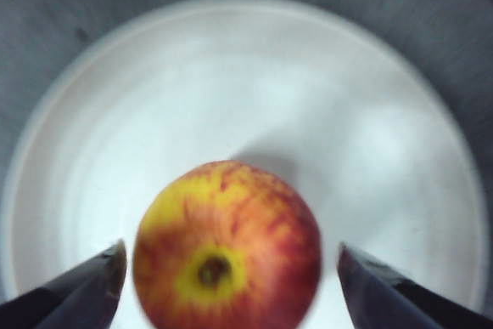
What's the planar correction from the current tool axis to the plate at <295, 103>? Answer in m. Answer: The gripper should go 0.029 metres right and 0.042 metres up.
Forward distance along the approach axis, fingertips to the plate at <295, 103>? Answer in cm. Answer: Something like 6.0 centimetres.
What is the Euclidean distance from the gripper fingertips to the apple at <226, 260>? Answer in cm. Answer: My estimate: 1.6 centimetres.
